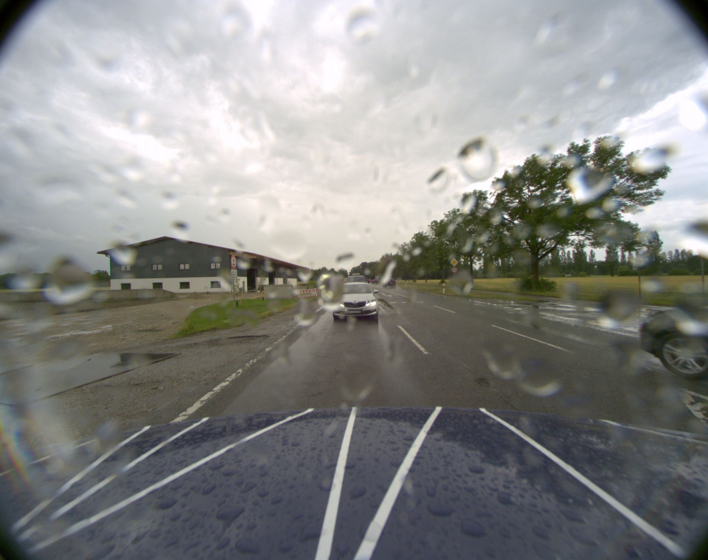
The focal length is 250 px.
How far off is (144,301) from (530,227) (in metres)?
40.4

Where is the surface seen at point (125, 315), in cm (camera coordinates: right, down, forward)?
(-1645, 233, 1777)

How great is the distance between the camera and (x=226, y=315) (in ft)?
52.5

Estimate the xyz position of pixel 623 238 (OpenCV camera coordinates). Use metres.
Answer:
(18.38, -3.03, 17.06)

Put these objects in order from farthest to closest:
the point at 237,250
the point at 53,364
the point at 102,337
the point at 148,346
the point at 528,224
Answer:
1. the point at 237,250
2. the point at 528,224
3. the point at 102,337
4. the point at 148,346
5. the point at 53,364

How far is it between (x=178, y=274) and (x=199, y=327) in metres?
43.1

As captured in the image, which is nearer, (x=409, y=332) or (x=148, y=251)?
(x=409, y=332)

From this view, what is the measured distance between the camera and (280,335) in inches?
305

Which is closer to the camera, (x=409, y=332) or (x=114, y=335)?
(x=409, y=332)

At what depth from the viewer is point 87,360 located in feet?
22.5

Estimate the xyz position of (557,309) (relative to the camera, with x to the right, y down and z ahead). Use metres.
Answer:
(10.37, 1.37, 12.75)

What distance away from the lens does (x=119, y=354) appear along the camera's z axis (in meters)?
7.36

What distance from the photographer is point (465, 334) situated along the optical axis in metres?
7.06

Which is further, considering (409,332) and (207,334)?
(207,334)

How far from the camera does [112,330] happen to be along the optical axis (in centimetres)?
1212

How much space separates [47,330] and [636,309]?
29.4m

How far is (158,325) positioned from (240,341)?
349 inches

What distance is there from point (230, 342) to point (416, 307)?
30.8ft

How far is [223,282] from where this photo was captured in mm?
46250

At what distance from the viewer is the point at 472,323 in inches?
337

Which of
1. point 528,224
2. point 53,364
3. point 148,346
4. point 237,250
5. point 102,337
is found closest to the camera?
point 53,364

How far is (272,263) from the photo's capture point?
7026 cm

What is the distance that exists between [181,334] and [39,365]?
3.27m
